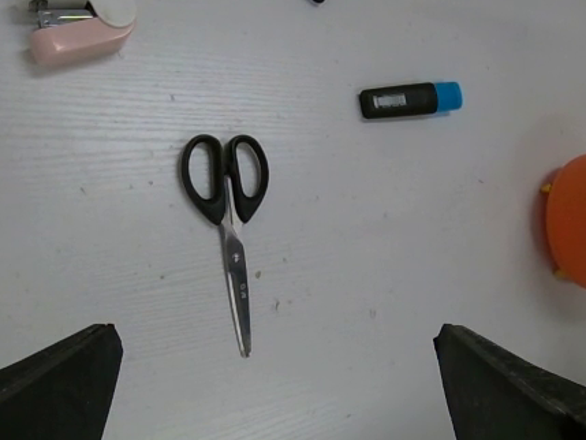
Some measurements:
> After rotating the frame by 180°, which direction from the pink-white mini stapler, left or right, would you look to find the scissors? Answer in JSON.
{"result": "left"}
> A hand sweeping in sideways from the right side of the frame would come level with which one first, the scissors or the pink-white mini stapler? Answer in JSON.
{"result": "the scissors"}
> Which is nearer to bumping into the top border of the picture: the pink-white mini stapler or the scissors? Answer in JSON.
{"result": "the pink-white mini stapler"}
